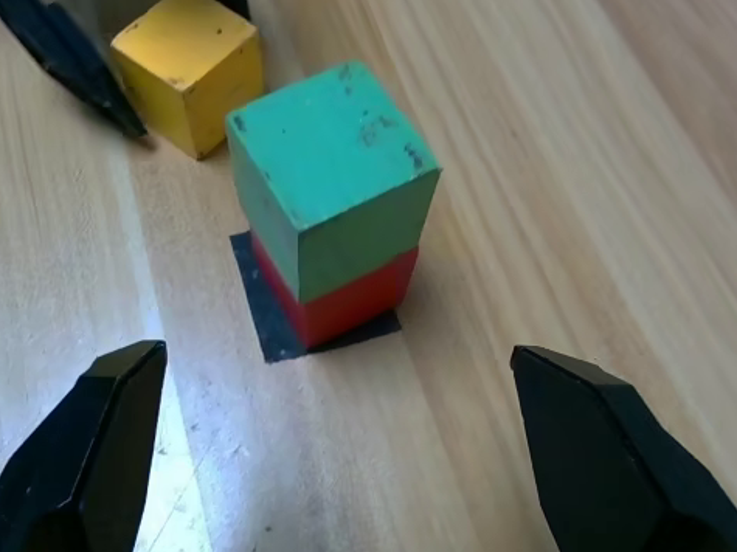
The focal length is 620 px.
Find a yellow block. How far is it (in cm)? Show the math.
Position in the image: (188, 56)
Endpoints: (143, 115), (240, 17)
Size in pixels = sqrt((240 - 143)^2 + (115 - 17)^2) = 138 px
Actual size ≈ 5.2 cm
Distance = focal length * actual size / size in pixels = 620 * 5.2 / 138 = 23.4 cm
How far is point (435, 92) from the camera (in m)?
0.251
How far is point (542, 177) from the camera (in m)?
0.233
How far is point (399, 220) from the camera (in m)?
0.162
